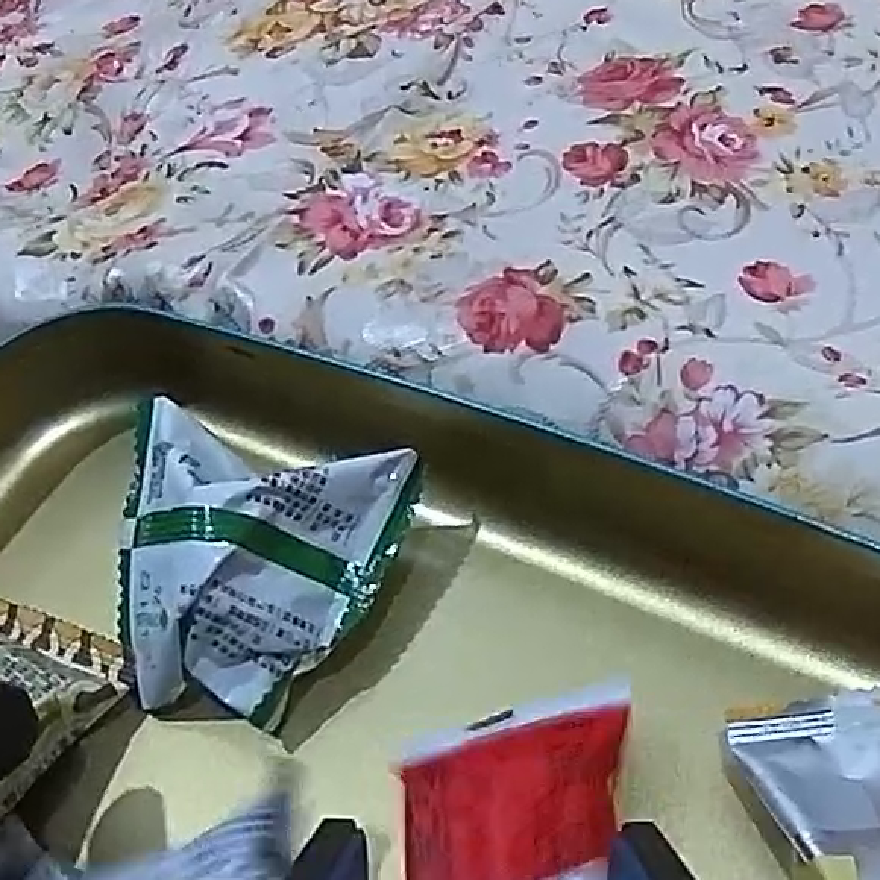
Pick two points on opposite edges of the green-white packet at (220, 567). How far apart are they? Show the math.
True span ≈ 5.3 cm
Opposite edges: (124, 546), (371, 600)
Span in pixels = √((371 − 124)² + (600 − 546)²) = 253 px
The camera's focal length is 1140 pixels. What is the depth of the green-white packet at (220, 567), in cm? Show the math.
Distance from the camera = focal length × true span / span in pixels = 1140 × 5.3 / 253 = 23.9 cm
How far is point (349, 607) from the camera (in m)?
0.230
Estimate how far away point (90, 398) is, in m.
0.283
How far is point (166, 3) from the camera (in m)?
0.350
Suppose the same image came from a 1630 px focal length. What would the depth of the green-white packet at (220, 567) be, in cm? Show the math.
Distance from the camera = focal length × true span / span in pixels = 1630 × 5.3 / 253 = 34.1 cm
